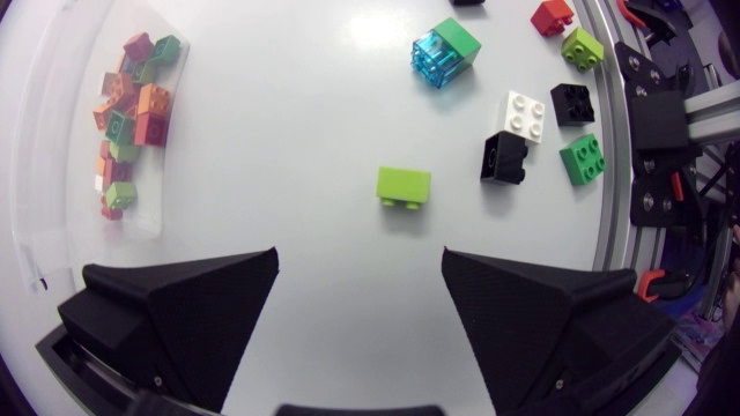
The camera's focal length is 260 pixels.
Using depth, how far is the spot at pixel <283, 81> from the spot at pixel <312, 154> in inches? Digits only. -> 2.7
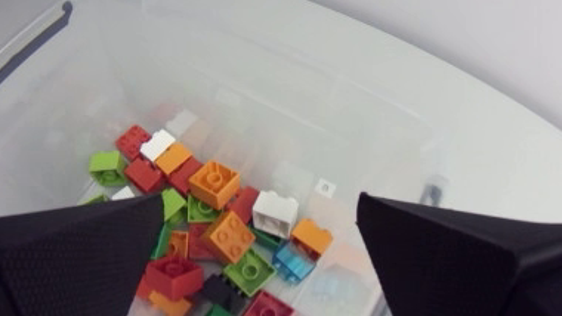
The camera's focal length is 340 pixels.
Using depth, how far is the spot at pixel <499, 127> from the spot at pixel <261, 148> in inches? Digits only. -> 13.3
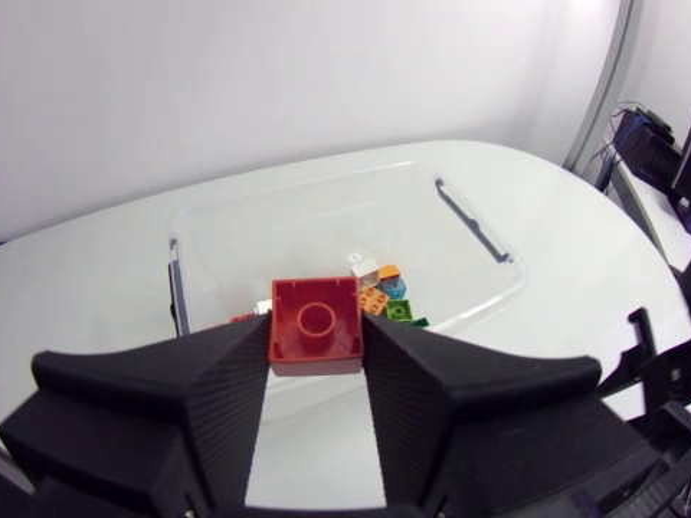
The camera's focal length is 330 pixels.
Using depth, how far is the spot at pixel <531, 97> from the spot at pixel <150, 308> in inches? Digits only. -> 44.2
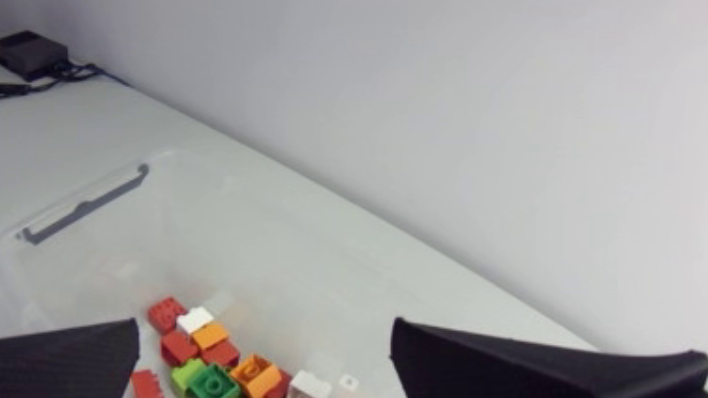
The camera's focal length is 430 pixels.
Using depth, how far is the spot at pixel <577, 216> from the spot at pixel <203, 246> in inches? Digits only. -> 17.9
